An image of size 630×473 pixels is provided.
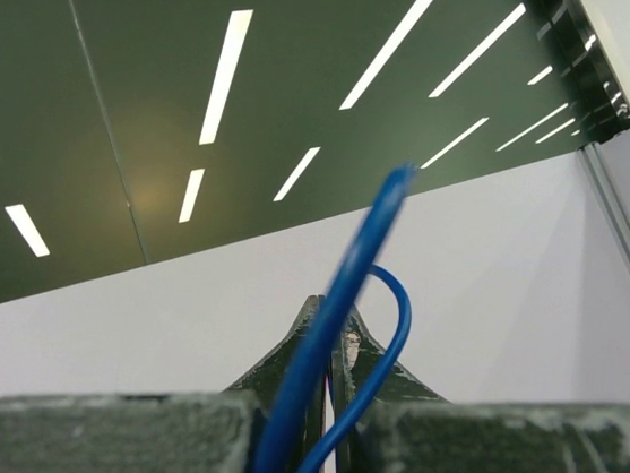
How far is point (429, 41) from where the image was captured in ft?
3.72

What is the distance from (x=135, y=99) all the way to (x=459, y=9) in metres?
0.80

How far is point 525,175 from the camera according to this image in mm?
890

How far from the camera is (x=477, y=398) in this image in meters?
0.73

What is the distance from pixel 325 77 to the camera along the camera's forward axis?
102.5cm

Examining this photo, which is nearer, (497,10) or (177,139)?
(177,139)

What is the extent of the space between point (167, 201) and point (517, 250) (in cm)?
62.1

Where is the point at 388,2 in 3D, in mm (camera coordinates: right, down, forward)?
(168, -530, 1105)

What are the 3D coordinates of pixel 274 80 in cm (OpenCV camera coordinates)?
(-8.0, -31.0, 98.4)

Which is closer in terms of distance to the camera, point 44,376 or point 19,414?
point 19,414

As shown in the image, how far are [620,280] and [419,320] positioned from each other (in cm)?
43.7

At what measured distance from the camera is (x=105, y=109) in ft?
2.84

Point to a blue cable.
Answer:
(353, 275)

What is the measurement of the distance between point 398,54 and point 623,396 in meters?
0.82

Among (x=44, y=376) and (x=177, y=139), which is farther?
(x=177, y=139)

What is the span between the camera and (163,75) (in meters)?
0.91

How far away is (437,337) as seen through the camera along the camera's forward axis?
74.5cm

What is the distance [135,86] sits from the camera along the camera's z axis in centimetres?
88.5
